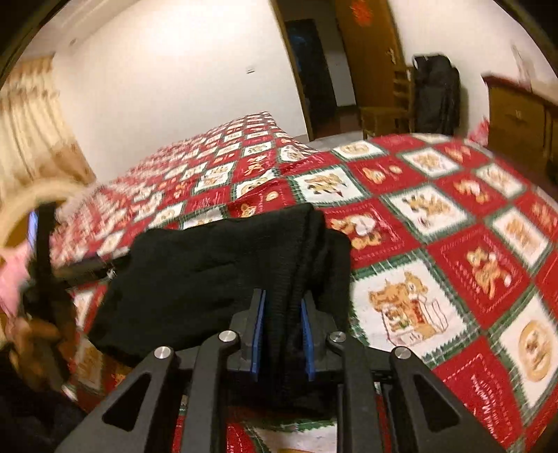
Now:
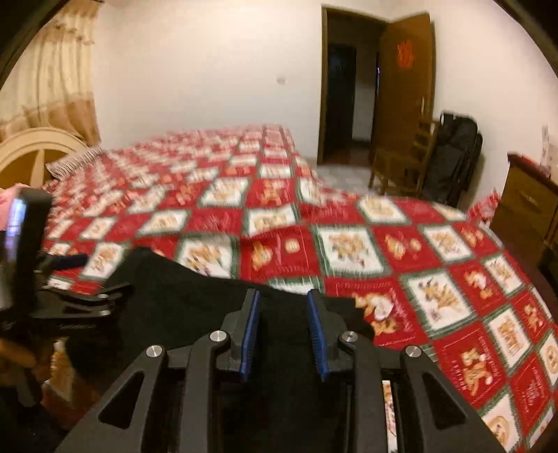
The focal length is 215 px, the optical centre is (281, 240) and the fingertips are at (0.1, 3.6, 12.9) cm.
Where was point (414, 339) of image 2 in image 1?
[404, 247]
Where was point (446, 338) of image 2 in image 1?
[442, 241]
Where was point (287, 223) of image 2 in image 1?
[268, 181]
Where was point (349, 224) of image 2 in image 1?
[325, 167]
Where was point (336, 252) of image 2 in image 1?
[312, 189]
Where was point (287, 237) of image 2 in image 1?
[267, 191]
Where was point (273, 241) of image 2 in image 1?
[257, 199]
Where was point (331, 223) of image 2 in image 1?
[307, 170]
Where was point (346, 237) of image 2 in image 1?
[322, 177]
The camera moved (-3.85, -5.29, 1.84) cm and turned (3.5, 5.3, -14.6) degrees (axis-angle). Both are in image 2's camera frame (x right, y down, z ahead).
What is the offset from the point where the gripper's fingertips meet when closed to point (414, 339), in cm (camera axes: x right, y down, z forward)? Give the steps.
In image 1: (404, 247)
Lens distortion: too large to triangulate
Depth ≈ 15.9 cm
Right of the camera ≈ 12.7 cm
Down from the camera ≈ 9.4 cm
Offset = (right, down, depth) - fingertips = (12.7, 9.4, 15.9) - (0.1, 3.6, 12.9) = (12.6, 5.8, 3.0) cm
Is that point where the fingertips would close? no
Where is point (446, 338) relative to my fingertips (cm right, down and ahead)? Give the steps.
In image 1: (442, 241)
Lens distortion: too large to triangulate
Depth ≈ 15.3 cm
Right of the camera ≈ 16.9 cm
Down from the camera ≈ 10.0 cm
Offset = (right, down, depth) - fingertips = (16.9, 10.0, 15.3) - (0.1, 3.6, 12.9) = (16.8, 6.4, 2.4) cm
Is that point where the fingertips would close? no
